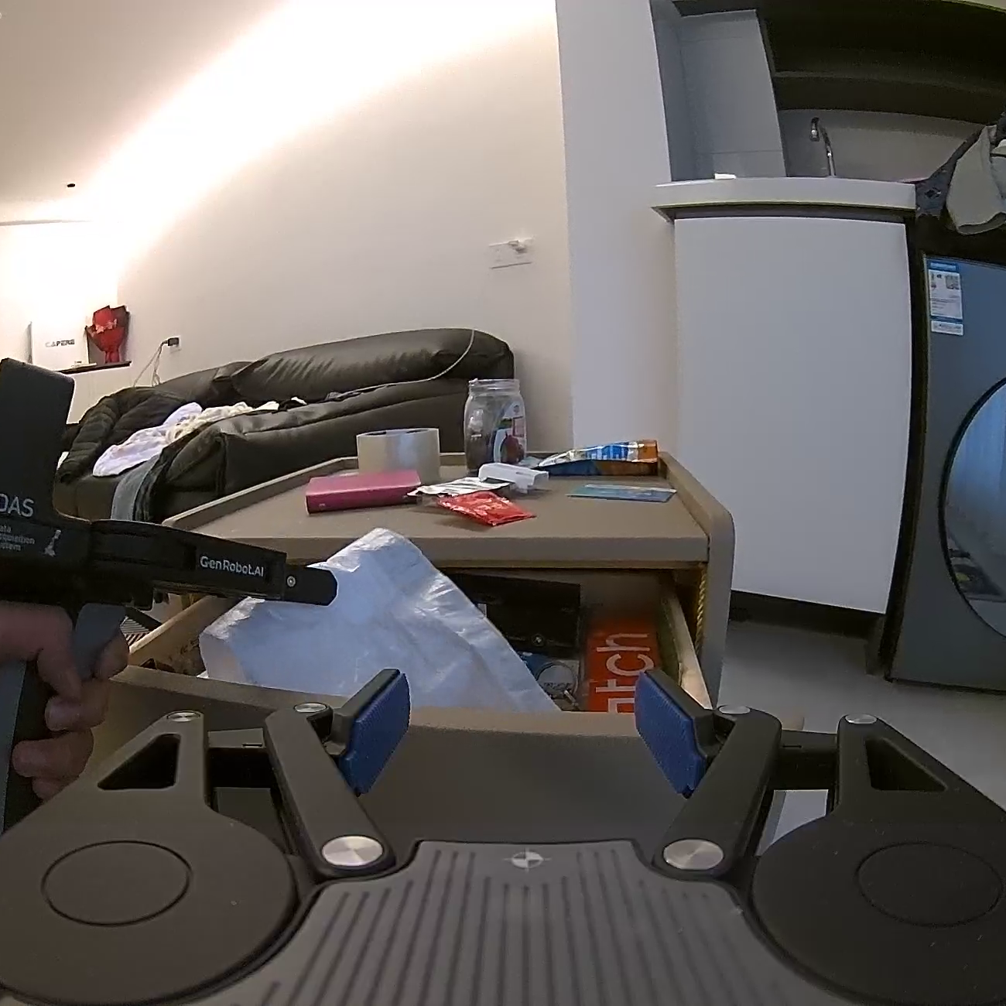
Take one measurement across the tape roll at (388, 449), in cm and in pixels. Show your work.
Physical size ≈ 8.9 cm
Edges: (357, 456), (439, 456)
Size in pixels = 439 − 357 = 82 px
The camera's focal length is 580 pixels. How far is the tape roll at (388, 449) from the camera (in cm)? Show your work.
Depth = focal length × physical size / size in pixels = 580 × 8.9 / 82 = 63.0 cm
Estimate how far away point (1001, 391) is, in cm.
68.8
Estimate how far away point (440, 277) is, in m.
1.907
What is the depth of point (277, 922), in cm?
4.3
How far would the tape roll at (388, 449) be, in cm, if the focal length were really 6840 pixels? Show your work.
Depth = focal length × physical size / size in pixels = 6840 × 8.9 / 82 = 742.4 cm
